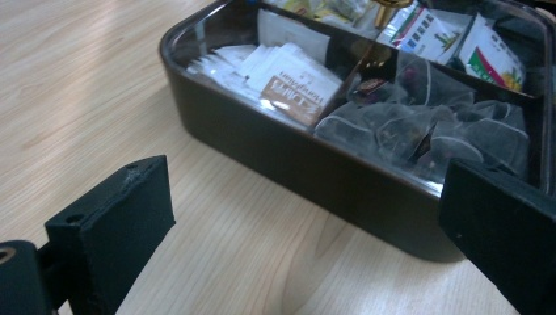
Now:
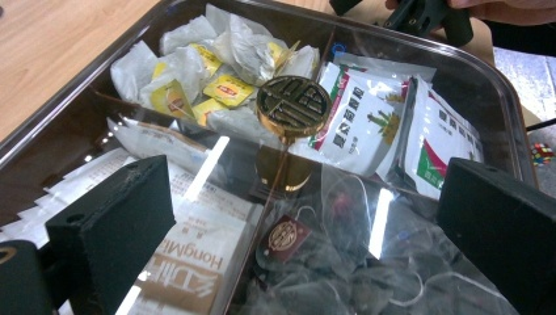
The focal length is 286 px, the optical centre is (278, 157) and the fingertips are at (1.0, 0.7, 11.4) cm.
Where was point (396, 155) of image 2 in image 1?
[454, 52]
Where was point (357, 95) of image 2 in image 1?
[428, 19]
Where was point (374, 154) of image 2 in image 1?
[435, 57]
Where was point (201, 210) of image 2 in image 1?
[311, 70]
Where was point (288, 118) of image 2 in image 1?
out of view
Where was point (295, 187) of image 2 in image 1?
[377, 65]
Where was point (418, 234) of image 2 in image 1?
[463, 94]
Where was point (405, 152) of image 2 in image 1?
[460, 50]
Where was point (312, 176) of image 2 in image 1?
[390, 58]
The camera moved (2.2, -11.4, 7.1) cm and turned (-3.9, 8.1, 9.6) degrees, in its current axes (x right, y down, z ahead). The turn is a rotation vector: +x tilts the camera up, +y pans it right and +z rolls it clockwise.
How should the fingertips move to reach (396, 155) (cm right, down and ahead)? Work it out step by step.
In image 1: (454, 52)
Lens distortion: small
Corrected for the turn = (454, 52) rotated by (3.9, -8.1, -9.6) degrees = (387, 14)
Parallax in y = 14 − 155 = -141 px
Pixels from centre = 14 − 157 = -143 px
Depth = (focal length × move down − pixels from centre × move ahead) / parallax = (286 × (-11.4) − (-143) × 7.1) / (-141) = (-3260.4 − (-1015.3)) / (-141) = -2245.1 / (-141) = 15.9 cm
Right of the camera = (x − centre x) × depth / focal length = (396 − 278) × 15.9 / 286 = 6.6 cm
Down from the camera = (y − centre y) × depth / focal length = (155 − 157) × 15.9 / 286 = -0.1 cm
From the fingertips = (right, down, depth) − fingertips = (6.6, -0.1, 15.9) − (1.0, 0.7, 11.4) = (5.6, -0.8, 4.5) cm
Between the fingers? no
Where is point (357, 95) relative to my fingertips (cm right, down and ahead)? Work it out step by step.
In image 1: (428, 19)
Lens distortion: small
Corrected for the turn = (428, 19) rotated by (3.9, -8.1, -9.6) degrees = (359, -17)
Parallax in y = -17 − 95 = -112 px
Pixels from centre = -17 − 157 = -174 px
Depth = (focal length × move down − pixels from centre × move ahead) / parallax = (286 × (-11.4) − (-174) × 7.1) / (-112) = (-3260.4 − (-1235.4)) / (-112) = -2025 / (-112) = 18.1 cm
Right of the camera = (x − centre x) × depth / focal length = (357 − 278) × 18.1 / 286 = 5.0 cm
Down from the camera = (y − centre y) × depth / focal length = (95 − 157) × 18.1 / 286 = -3.9 cm
From the fingertips = (right, down, depth) − fingertips = (5.0, -3.9, 18.1) − (1.0, 0.7, 11.4) = (4.0, -4.6, 6.7) cm
Between the fingers? no
